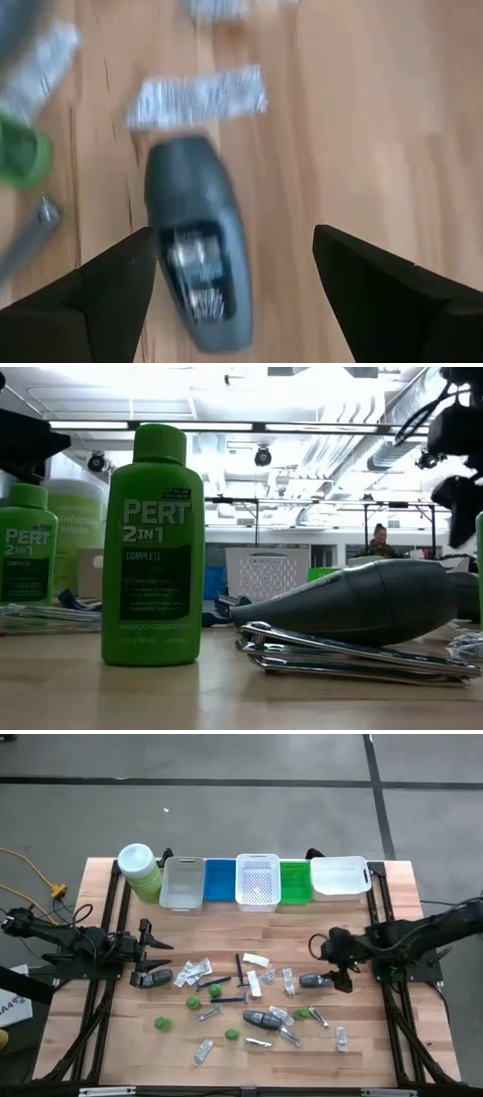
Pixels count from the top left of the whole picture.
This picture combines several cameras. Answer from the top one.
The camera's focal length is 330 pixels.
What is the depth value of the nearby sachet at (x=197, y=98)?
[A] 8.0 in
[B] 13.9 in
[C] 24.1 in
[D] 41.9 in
A
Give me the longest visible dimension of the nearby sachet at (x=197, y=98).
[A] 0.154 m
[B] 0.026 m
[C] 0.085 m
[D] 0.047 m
C
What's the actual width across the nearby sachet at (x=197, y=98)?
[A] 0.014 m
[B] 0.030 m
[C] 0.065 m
B
